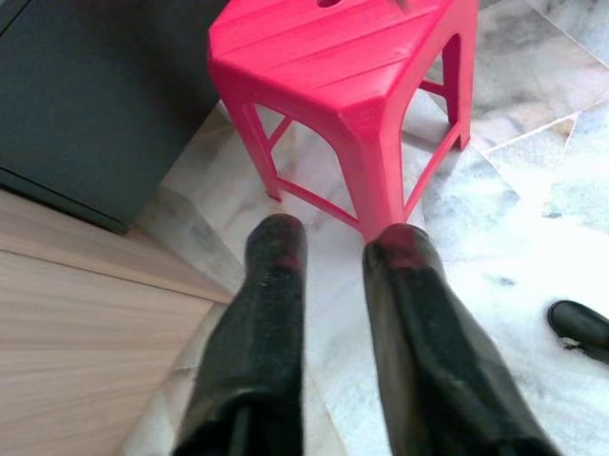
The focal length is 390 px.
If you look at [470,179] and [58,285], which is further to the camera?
[470,179]

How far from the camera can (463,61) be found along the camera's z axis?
0.553 metres

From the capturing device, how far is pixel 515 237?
715 millimetres

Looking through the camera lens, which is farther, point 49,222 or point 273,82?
point 49,222

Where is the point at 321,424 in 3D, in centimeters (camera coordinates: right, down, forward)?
(2.7, 37.0, 71.8)

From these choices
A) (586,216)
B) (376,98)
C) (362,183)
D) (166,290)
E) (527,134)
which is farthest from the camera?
(527,134)

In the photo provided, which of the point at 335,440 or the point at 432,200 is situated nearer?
the point at 335,440

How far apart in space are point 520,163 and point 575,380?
15.49 inches

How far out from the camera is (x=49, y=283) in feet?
1.380

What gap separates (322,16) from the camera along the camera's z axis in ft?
1.451

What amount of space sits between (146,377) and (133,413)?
0.274ft

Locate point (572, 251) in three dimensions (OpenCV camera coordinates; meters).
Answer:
(0.467, 0.046, 0.680)

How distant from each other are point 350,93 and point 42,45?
1.206 ft

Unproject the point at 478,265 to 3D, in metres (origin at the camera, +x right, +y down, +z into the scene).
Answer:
(0.317, 0.075, 0.717)

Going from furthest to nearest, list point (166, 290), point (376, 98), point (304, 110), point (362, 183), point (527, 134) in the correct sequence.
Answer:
point (527, 134)
point (166, 290)
point (362, 183)
point (304, 110)
point (376, 98)

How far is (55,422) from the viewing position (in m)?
0.530

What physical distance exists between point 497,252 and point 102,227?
699 millimetres

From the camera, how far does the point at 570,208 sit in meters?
0.704

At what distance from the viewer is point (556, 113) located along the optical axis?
76.7 centimetres

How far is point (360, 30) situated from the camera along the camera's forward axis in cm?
42.3

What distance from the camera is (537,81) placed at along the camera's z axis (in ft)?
2.622

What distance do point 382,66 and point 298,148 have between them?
20.41 inches

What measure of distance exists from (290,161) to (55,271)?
575 millimetres
